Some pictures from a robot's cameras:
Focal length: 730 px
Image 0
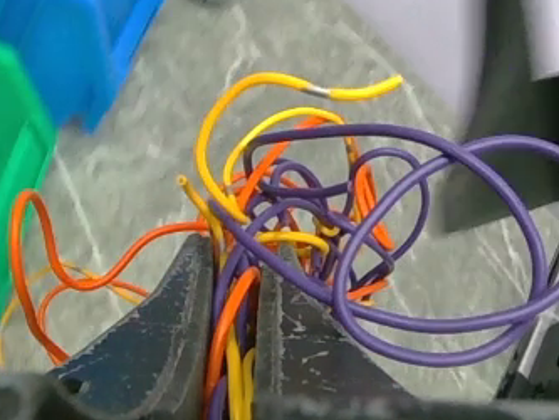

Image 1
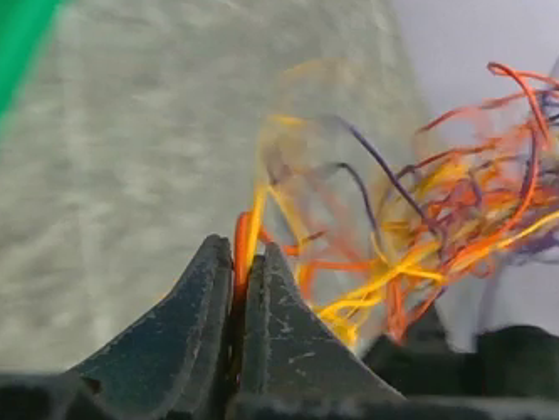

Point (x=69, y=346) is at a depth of 359mm.
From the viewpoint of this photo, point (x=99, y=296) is 379mm away.
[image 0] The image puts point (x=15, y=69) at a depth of 369mm.
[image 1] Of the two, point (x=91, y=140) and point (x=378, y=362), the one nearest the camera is point (x=91, y=140).
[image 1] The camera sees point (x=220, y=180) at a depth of 471mm.
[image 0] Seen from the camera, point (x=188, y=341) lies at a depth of 92mm.
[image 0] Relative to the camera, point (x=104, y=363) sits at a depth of 84mm.
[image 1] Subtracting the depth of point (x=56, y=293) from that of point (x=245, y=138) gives 142mm.
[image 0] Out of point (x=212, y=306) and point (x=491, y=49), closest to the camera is point (x=212, y=306).
